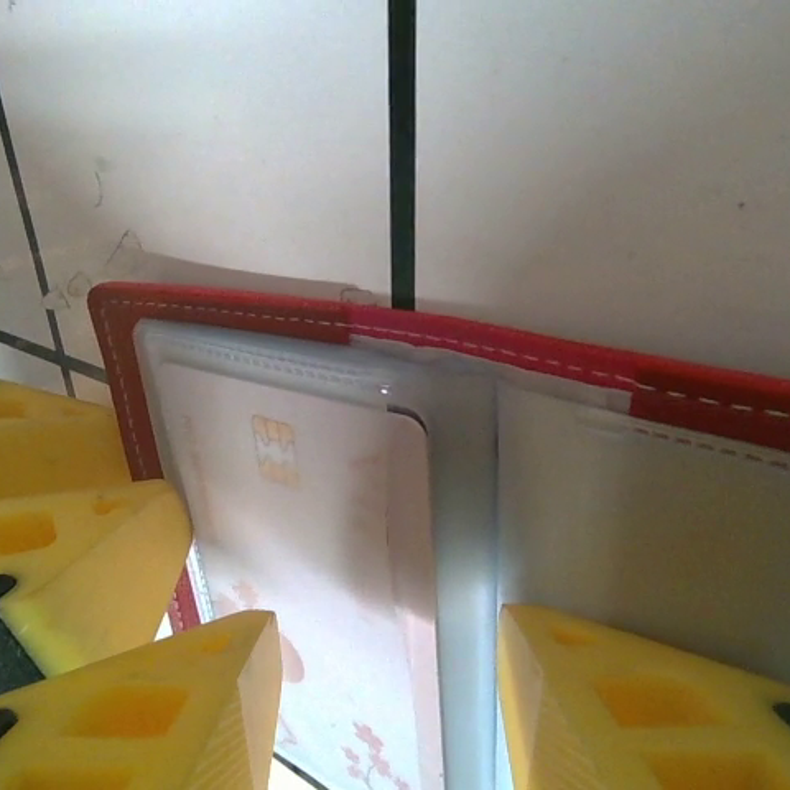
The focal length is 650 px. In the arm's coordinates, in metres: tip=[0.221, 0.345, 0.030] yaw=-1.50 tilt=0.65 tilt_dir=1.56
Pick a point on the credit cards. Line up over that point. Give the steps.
Credit cards: at (316, 545)
Spot straight below the gripper: (411, 617)
Gap right in the image ~ -0.019 m
Gap up in the image ~ 0.006 m
Image right, in the arm's axes = (cos(yaw), sin(yaw)) = (cos(-1.50), sin(-1.50)) = (0.071, -0.997)
Image up, in the arm's axes = (-sin(yaw), cos(yaw)) = (0.997, 0.071)
Move = gap right * image right + gap up * image up = -0.019 * (0.071, -0.997) + 0.006 * (0.997, 0.071) = (0.005, 0.019) m
New position = tip + move = (0.221, 0.345) + (0.005, 0.019) = (0.226, 0.364) m
Distance to move = sqrt(0.005**2 + 0.019**2) = 0.01965 m
Lined up to begin with (within 0.02 m)? 0.01965 < 0.02, so yes
